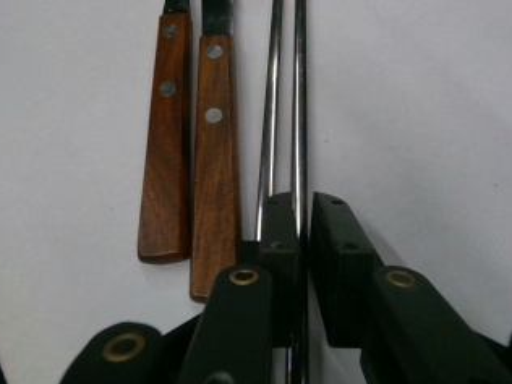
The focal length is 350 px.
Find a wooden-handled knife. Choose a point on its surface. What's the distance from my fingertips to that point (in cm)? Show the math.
Where the fingertips would meet: at (292, 221), depth ≈ 11.2 cm
Wooden-handled knife: at (164, 238), depth ≈ 10.8 cm
Forward = object depth - fingertip depth = 10.8 - 11.2 = -0.4 cm
Right of the fingertips ≈ -4.0 cm
Down from the fingertips ≈ 0.5 cm
Straight-line distance = sqrt(forward^2 + right^2 + down^2) = sqrt((-0.4)^2 + (-4.0)^2 + 0.5^2) = 4.1 cm
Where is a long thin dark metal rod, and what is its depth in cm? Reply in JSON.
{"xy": [266, 174], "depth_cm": 10.9}
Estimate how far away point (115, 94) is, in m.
0.14
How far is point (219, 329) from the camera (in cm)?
5.4
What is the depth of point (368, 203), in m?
0.12
